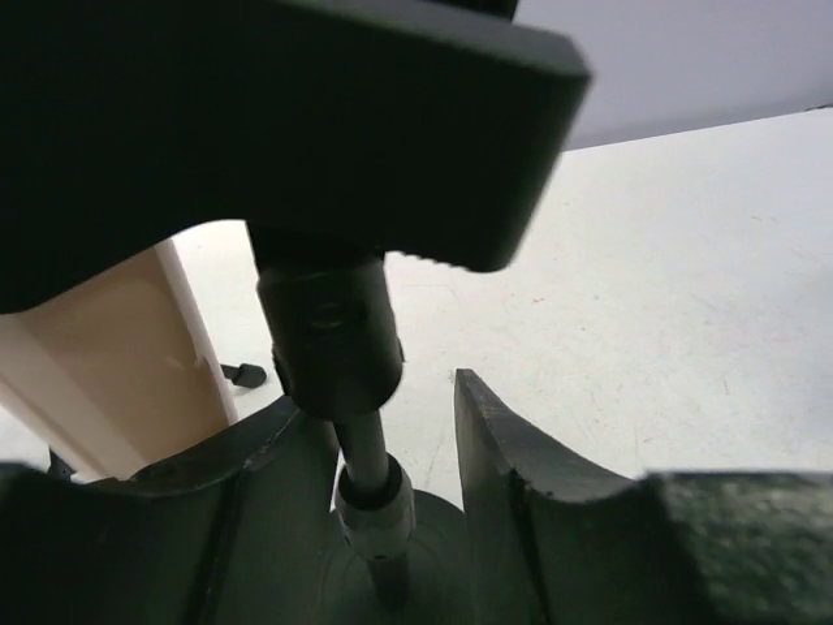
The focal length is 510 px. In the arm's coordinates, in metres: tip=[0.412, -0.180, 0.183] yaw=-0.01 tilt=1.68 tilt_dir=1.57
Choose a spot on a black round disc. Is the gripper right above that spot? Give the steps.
Black round disc: at (437, 599)
Where the gripper would land: (401, 568)
Offset right in the image ≈ 0.018 m
Offset up in the image ≈ -0.013 m
Image right, in the arm's axes = (cos(yaw), sin(yaw)) = (cos(-0.01), sin(-0.01)) = (1.000, -0.010)
Image up, in the arm's axes = (-sin(yaw), cos(yaw)) = (0.010, 1.000)
Move = offset right × image right + offset up × image up = 0.018 × (1.000, -0.010) + (-0.013) × (0.010, 1.000) = (0.018, -0.013) m
Goal = tip + move = (0.412, -0.180) + (0.018, -0.013) = (0.430, -0.193) m
Distance to move = √(0.018² + (-0.013)²) = 0.022 m
Lined up (within 0.02 m)? 0.022 ≥ 0.02, so no
